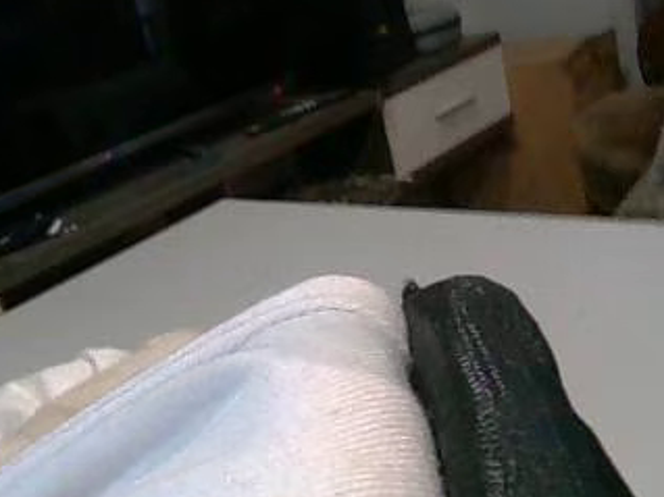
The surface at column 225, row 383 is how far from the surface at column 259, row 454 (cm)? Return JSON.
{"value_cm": 1.6}
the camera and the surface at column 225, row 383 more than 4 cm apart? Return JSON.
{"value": true}
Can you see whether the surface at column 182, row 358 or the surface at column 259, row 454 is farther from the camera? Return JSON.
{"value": "surface at column 182, row 358"}
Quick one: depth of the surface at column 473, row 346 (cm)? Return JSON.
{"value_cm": 8.0}
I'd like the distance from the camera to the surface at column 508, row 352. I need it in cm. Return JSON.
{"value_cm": 7.8}
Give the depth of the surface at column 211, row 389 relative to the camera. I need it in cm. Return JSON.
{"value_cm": 8.7}
